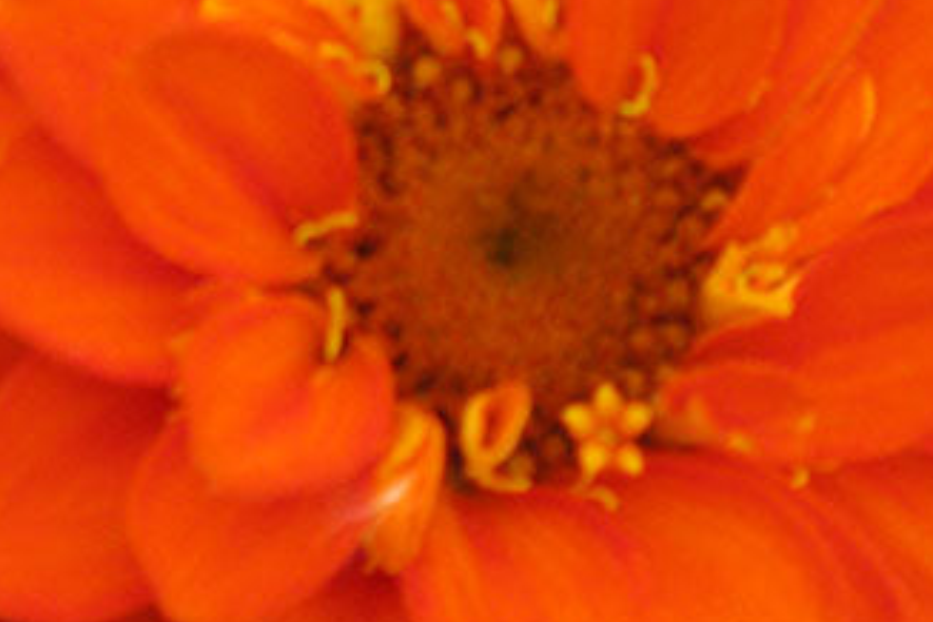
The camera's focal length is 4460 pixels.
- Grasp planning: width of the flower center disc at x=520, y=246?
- 1.3 cm
